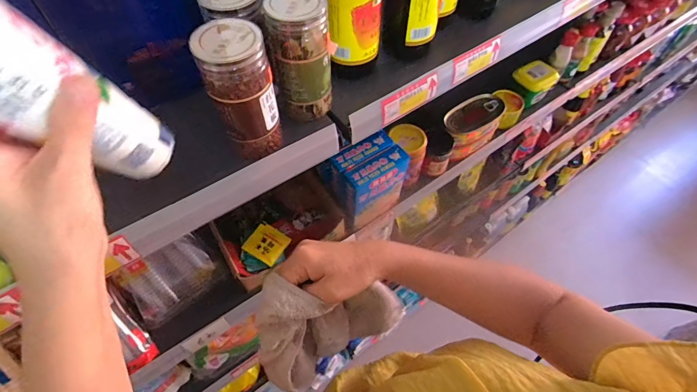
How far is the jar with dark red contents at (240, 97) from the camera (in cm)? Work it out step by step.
Edge pixels: (216, 19), (268, 154)
Real span ≈ 13.6 cm
Apparent span = √((268 − 216)² + (154 − 19)²) = 145 px
Focal length ≈ 360 px
Depth = focal length × real span ÷ apparent span = 360 × 13.6 ÷ 145 = 33.8 cm
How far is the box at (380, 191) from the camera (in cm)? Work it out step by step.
Edge pixels: (398, 145), (353, 228)
Real span ≈ 15.9 cm
Apparent span = √((398 − 353)² + (228 − 145)²) = 94 px
Depth = focal length × real span ÷ apparent span = 360 × 15.9 ÷ 94 = 60.9 cm
